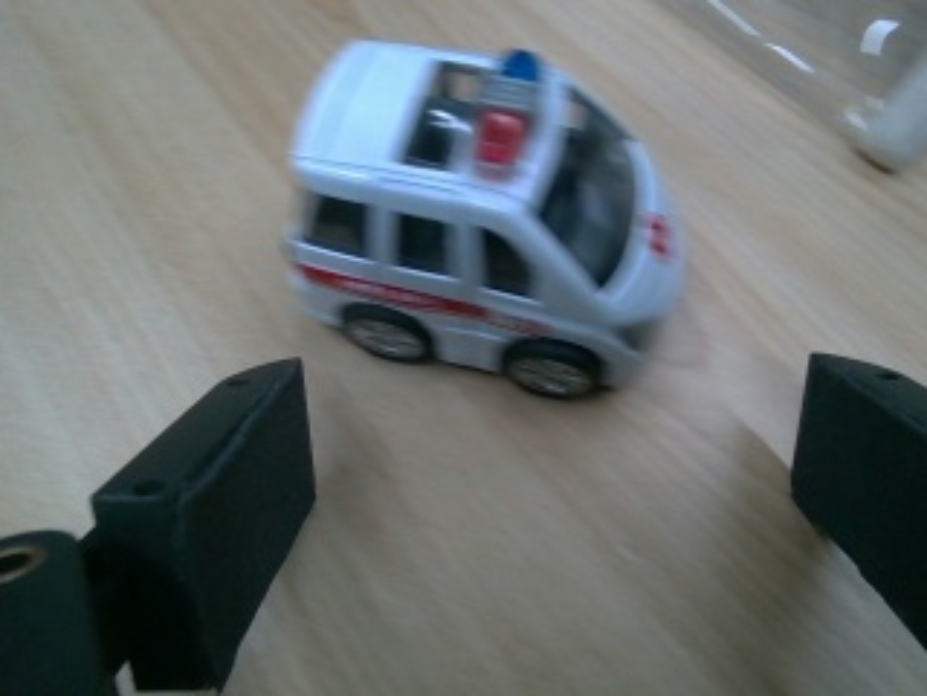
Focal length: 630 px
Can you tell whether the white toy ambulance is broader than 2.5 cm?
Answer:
Yes.
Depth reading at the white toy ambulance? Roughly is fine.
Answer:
8 cm.
